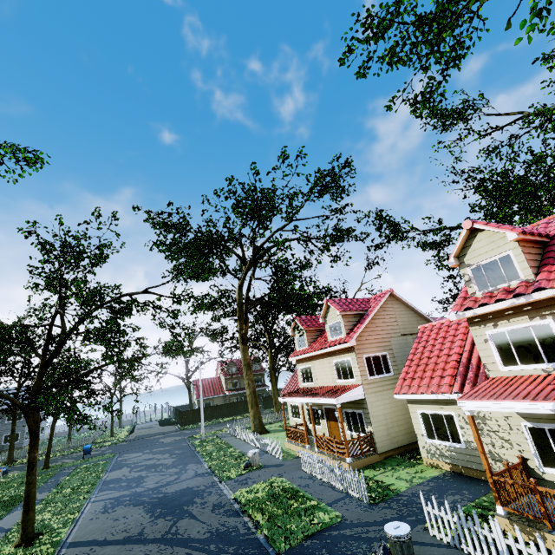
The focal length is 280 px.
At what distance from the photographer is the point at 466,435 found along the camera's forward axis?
11633 millimetres

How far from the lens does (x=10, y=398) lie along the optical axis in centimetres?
1227

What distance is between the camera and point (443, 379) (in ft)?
41.3

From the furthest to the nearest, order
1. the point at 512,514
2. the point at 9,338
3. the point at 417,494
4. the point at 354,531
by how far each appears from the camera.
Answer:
the point at 9,338, the point at 417,494, the point at 354,531, the point at 512,514

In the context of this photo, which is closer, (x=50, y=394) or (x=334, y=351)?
(x=50, y=394)

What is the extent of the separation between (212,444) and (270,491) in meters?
15.6

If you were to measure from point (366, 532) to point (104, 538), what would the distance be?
34.7 ft

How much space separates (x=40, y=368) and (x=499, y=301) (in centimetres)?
2027

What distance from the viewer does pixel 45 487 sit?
65.2ft

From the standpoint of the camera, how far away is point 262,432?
26953 millimetres

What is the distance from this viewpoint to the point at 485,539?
25.2 ft

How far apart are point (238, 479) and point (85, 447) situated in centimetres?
2266

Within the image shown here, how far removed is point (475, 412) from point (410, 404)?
3271mm

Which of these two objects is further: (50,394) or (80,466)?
(80,466)

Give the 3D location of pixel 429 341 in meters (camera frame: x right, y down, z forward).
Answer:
(8.42, 3.53, 15.35)

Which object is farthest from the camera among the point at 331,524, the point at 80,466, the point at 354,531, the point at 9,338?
the point at 80,466

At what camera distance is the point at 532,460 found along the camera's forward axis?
29.1 ft

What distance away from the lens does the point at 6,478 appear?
25125mm

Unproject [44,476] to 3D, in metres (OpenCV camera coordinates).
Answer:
(-19.23, 16.44, 22.92)

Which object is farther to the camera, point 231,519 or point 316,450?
point 316,450

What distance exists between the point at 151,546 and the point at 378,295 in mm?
17500

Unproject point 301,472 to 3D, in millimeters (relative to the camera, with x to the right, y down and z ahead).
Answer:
(1317, 10748, 15320)

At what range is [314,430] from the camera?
17391 mm
